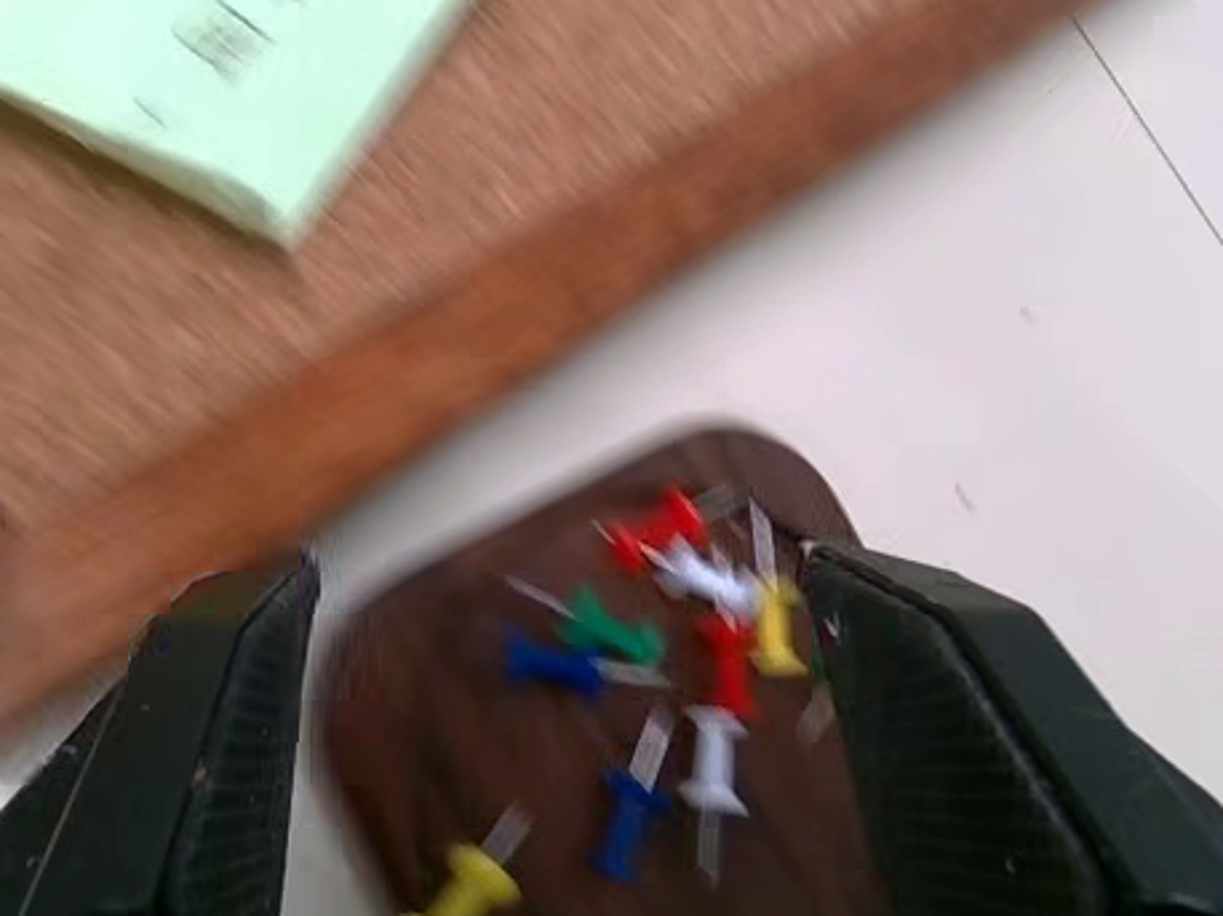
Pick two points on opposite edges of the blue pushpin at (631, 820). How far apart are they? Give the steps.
Real span: about 2.3 cm
Edge pixels: (622, 880), (649, 714)
Apparent span = sqrt((649 - 622)^2 + (880 - 714)^2) = 168 px
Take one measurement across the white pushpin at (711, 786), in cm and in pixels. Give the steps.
Real span: about 2.4 cm
Edge pixels: (709, 705), (715, 882)
Apparent span = sqrt((715 - 709)^2 + (882 - 705)^2) = 177 px
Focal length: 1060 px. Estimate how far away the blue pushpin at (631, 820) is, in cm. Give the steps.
Depth = focal length * real span / apparent span = 1060 * 2.3 / 168 = 14.5 cm
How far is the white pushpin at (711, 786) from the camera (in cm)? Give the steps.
Depth = focal length * real span / apparent span = 1060 * 2.4 / 177 = 14.4 cm
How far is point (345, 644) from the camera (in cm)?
13.9
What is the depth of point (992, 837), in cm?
6.8
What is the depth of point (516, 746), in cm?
14.1
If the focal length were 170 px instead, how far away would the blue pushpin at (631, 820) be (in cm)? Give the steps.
Depth = focal length * real span / apparent span = 170 * 2.3 / 168 = 2.3 cm
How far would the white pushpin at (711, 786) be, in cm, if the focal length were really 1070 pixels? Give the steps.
Depth = focal length * real span / apparent span = 1070 * 2.4 / 177 = 14.5 cm
